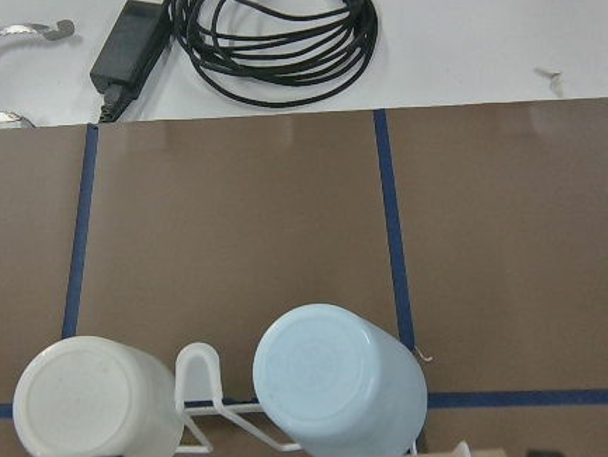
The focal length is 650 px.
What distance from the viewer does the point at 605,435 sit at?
414 millimetres

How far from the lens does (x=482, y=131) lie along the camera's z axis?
20.58 inches

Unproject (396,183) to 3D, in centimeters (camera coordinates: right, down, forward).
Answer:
(7.1, -3.4, 50.4)

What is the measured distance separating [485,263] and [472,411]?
4.15 inches

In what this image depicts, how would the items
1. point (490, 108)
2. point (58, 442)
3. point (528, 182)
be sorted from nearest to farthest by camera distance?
point (58, 442) → point (528, 182) → point (490, 108)

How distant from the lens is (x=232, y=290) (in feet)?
1.54

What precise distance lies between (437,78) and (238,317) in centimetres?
33.4

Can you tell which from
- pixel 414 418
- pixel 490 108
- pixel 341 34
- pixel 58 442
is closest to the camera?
pixel 58 442

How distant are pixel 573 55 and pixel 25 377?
58.8 centimetres

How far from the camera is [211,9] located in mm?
697

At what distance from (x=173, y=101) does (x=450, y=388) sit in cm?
38.7

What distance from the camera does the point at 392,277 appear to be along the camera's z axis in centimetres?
46.8

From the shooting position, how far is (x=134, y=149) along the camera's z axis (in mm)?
528

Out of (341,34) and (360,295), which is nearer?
(360,295)

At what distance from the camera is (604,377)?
0.43 metres

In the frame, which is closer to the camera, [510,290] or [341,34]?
[510,290]

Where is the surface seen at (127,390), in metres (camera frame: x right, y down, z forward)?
(-0.077, 0.070, 0.279)

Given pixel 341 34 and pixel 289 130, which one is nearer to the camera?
pixel 289 130

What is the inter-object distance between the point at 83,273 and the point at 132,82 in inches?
9.07

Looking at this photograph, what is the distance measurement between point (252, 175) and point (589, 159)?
25.8cm

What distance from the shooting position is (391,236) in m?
0.48

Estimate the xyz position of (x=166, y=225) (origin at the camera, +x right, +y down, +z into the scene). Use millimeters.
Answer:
(-105, -2, 494)

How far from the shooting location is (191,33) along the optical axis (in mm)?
671
